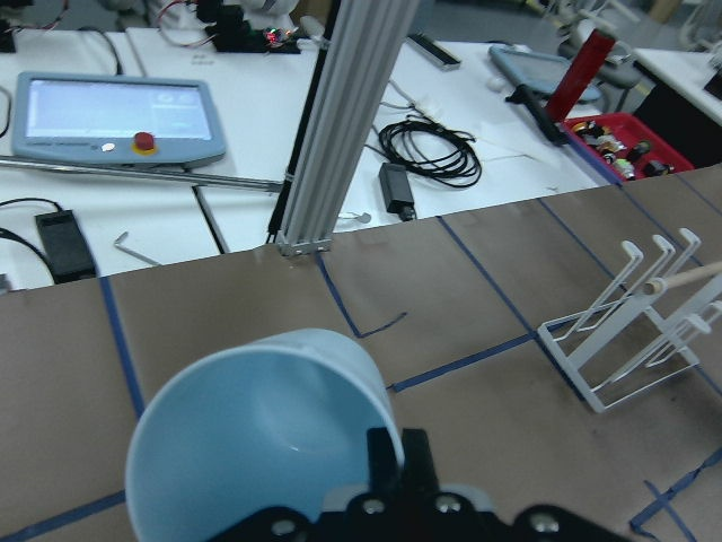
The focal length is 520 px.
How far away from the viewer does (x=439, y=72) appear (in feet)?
4.414

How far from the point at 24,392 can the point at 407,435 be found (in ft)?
1.482

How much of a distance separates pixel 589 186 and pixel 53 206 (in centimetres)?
105.6

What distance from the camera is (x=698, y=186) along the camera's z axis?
117.4 cm

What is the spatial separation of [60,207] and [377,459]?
708mm

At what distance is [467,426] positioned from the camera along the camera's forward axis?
1.918 feet

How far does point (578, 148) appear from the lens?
1.250m

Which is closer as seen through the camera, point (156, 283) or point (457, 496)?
point (457, 496)

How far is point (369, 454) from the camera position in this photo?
0.141m

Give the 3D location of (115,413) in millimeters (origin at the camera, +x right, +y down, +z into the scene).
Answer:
(-227, 129, 479)

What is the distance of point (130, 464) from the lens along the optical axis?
0.149 m

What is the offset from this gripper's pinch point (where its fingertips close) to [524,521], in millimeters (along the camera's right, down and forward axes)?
(20, -7, -53)

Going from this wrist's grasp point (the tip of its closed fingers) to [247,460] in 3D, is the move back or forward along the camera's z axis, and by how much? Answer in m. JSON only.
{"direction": "forward", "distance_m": 0.040}

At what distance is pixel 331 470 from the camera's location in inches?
8.42

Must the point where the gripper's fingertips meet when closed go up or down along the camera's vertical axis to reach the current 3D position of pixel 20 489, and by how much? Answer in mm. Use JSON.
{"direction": "down", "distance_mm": 116}

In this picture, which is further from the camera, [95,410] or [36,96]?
[36,96]

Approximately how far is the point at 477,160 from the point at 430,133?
117 millimetres

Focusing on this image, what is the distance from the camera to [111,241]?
0.699m

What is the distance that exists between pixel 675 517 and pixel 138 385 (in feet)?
1.962

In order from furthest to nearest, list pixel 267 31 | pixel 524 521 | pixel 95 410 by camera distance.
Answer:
pixel 267 31 > pixel 95 410 > pixel 524 521

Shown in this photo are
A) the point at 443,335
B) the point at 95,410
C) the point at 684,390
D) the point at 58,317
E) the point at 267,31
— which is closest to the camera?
the point at 95,410

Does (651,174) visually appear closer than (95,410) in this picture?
No

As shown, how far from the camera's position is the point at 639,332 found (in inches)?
30.76

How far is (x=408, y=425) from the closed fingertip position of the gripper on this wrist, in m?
0.418

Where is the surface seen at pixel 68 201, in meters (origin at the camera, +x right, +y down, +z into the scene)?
(-0.408, -0.099, 0.721)

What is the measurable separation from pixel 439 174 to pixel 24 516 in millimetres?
838

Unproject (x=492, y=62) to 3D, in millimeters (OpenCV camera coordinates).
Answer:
(365, -597, 1485)
